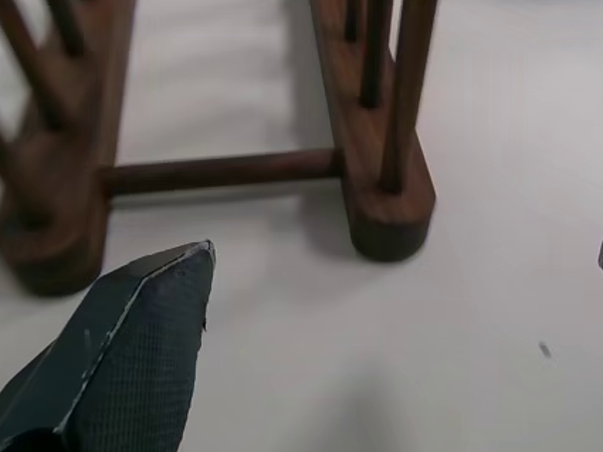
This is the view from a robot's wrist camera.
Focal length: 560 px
**From the camera, how far is the spot at [406, 439] (millimetres)? Reply in plain English.**
About 129 mm from the camera.

**From the camera, how far is the spot at [131, 98] (millimetres)? Reply in plain English.**
About 210 mm from the camera.

**From the camera, how far is the spot at [412, 238] (millimetres)? Reply in plain English.**
About 155 mm from the camera.

**From the camera, how far is the spot at [214, 65] (millimetres)? Reply in plain English.**
About 221 mm from the camera.

**From the camera, how far is the spot at [53, 70] (millimetres)? Reply in plain English.**
About 193 mm from the camera.

